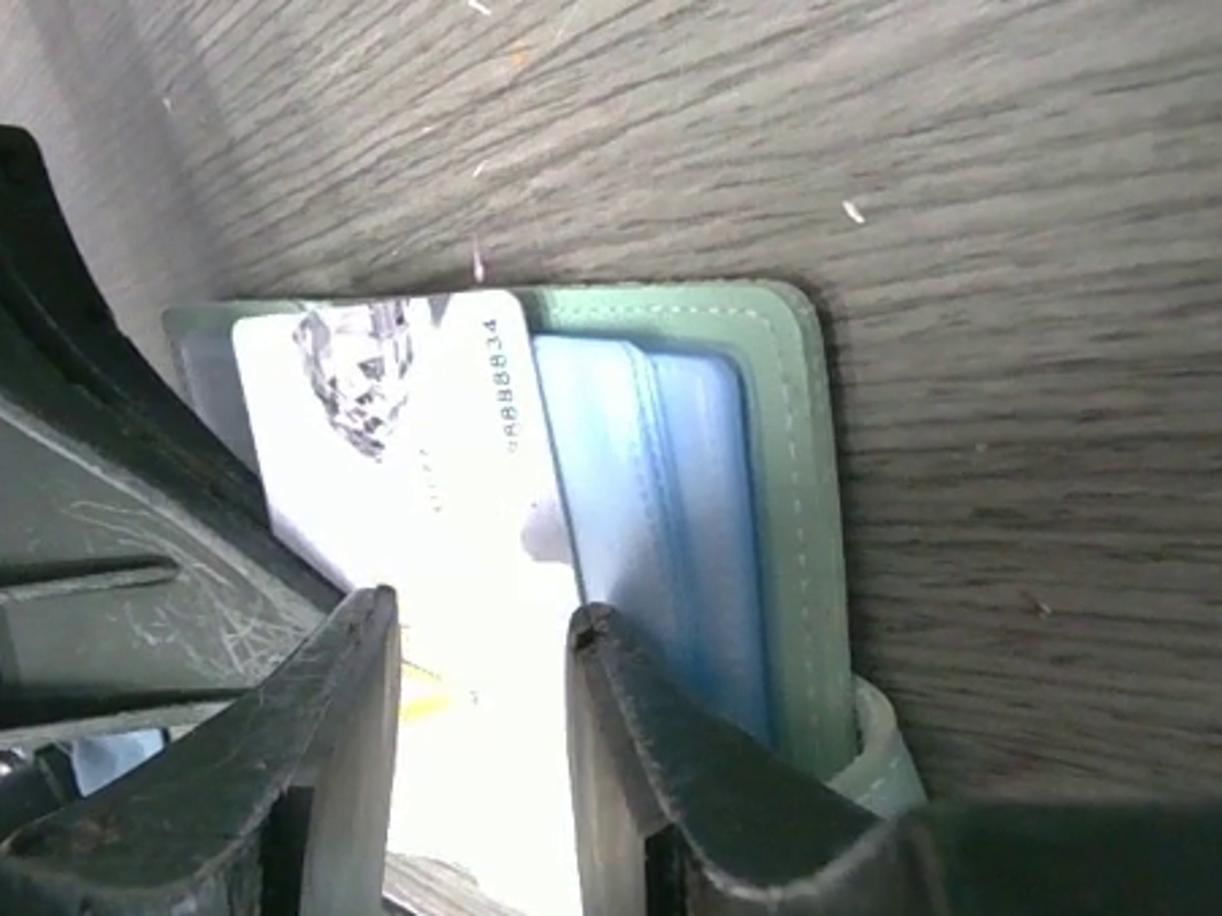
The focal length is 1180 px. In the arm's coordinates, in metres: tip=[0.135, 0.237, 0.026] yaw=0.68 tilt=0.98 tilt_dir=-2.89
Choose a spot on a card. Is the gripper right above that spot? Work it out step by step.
Card: pixel (413, 445)
Going straight down, the gripper lands at: (541, 601)
Gap right in the picture: about -0.026 m
Gap up in the picture: about 0.013 m
Picture right, in the arm's axes = (cos(yaw), sin(yaw)) = (cos(0.68), sin(0.68)) = (0.778, 0.629)
Picture up, in the arm's axes = (-sin(yaw), cos(yaw)) = (-0.629, 0.778)
Move = gap right * picture right + gap up * picture up = -0.026 * (0.778, 0.629) + 0.013 * (-0.629, 0.778) = (-0.028, -0.006) m
New position = tip + move = (0.135, 0.237) + (-0.028, -0.006) = (0.107, 0.231) m
Length of the move = sqrt((-0.028)^2 + (-0.006)^2) = 0.029 m
Lined up (within 0.02 m)? 0.029 >= 0.02, so no
